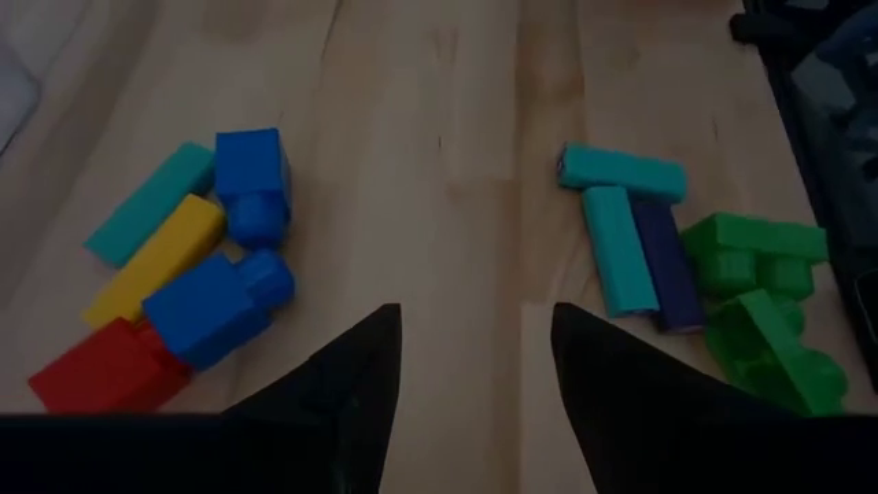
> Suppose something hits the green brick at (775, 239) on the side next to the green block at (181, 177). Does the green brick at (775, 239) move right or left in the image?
right
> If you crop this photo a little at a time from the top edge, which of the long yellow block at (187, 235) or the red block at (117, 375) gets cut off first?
the long yellow block
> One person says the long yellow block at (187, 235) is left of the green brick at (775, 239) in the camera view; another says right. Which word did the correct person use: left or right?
left
